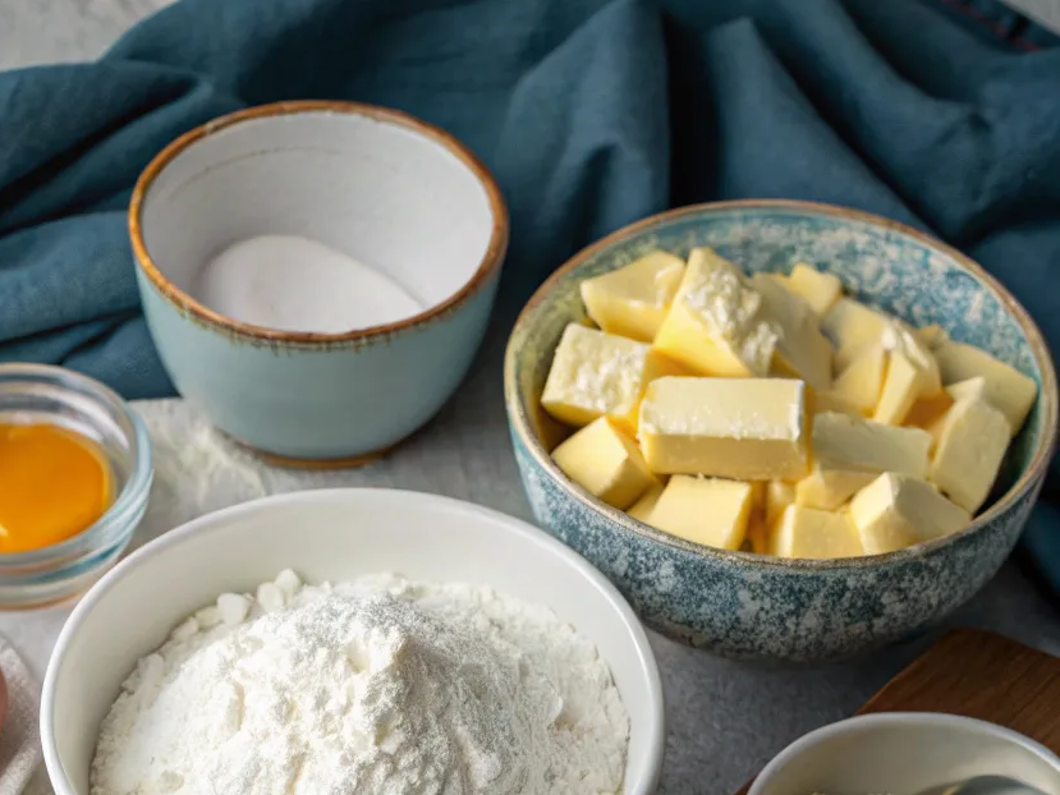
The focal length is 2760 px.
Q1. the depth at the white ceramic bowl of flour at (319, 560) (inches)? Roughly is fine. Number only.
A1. 28

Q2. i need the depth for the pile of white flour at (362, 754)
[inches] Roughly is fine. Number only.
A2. 25

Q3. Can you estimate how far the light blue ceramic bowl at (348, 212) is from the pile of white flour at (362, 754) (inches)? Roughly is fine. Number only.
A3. 11

